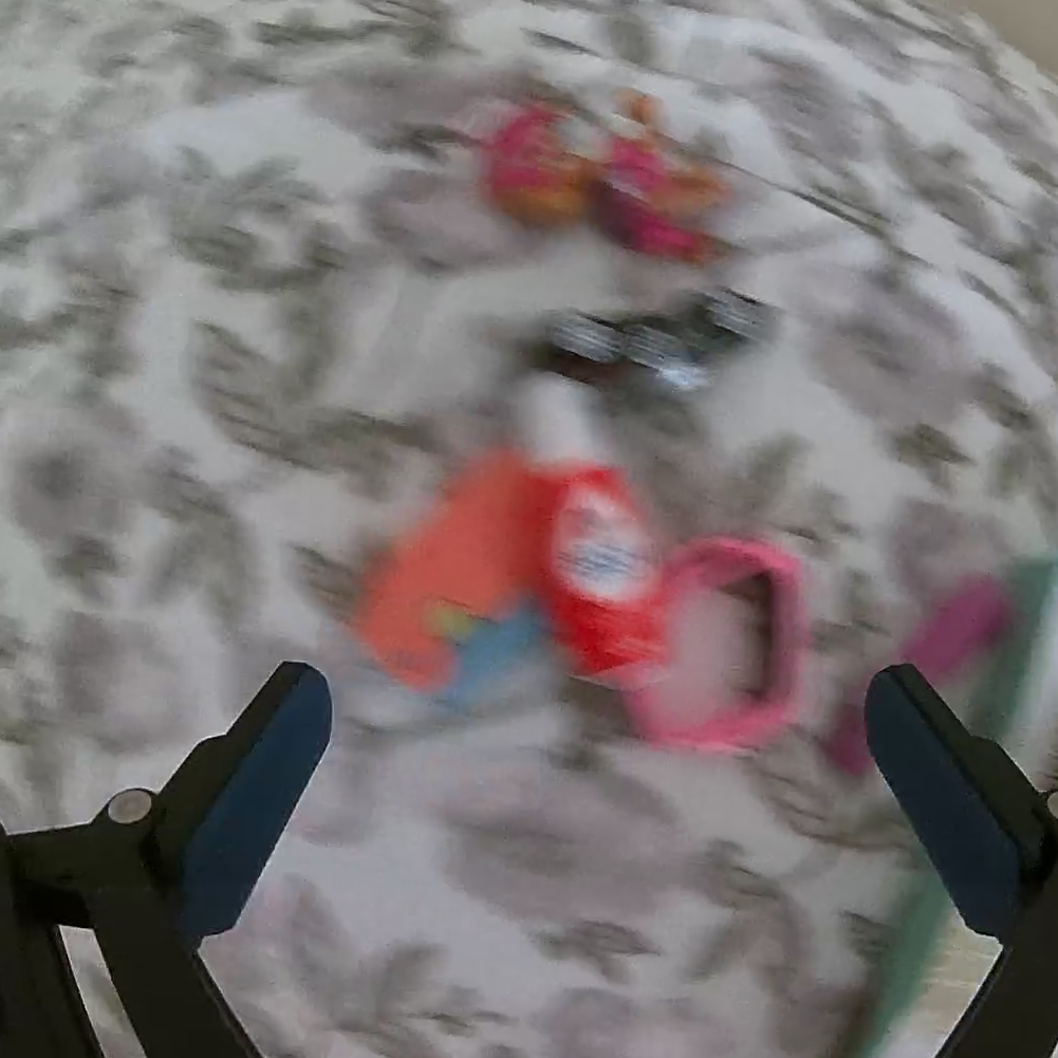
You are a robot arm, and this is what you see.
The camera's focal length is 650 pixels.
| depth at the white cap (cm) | 16 |
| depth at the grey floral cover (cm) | 19 |
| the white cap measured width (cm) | 2 |
